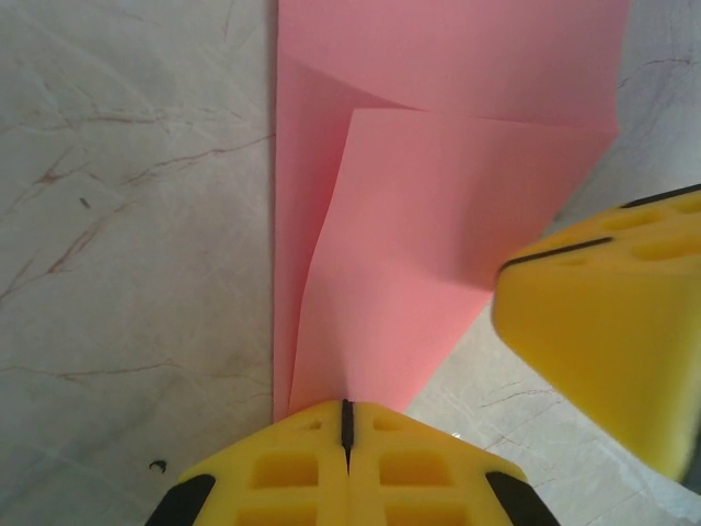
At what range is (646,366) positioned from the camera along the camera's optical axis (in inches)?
2.59

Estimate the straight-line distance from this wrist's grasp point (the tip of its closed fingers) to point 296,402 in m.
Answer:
0.014

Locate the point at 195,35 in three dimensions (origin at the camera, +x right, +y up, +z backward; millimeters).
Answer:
(-21, 33, -61)

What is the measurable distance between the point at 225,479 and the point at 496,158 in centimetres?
8.4

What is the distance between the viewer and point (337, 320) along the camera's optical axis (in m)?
0.087

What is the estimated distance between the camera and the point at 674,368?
6.3 centimetres

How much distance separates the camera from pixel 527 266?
8.5 centimetres

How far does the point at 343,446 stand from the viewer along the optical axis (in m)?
0.071

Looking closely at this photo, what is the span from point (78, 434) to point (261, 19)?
0.070 metres

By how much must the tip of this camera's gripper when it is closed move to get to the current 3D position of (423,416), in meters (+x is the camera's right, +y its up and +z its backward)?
(0.019, -0.004, -0.016)

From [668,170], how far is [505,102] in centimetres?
8.9

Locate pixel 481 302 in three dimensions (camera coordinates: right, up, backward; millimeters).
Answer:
(34, -9, -105)

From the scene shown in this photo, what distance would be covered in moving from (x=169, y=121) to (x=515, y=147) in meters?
0.076

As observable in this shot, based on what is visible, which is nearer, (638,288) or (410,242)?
(638,288)

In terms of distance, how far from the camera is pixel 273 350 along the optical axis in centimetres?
8.1

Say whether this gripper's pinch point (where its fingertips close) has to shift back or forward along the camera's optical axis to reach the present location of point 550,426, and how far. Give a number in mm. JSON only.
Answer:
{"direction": "forward", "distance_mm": 55}

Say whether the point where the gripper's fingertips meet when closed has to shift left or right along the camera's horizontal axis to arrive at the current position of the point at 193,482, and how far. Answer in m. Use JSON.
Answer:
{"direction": "left", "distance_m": 0.022}

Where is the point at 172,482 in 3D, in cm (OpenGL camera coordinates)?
(-3.1, -3.9, -7.7)

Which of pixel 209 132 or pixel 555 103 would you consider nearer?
pixel 209 132

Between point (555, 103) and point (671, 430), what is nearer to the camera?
point (671, 430)

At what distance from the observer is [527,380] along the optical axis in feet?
0.432

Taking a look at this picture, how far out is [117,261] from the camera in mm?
63

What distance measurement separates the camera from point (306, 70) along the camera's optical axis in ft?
0.231

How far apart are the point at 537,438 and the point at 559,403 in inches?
0.56

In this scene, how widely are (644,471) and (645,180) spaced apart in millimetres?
160
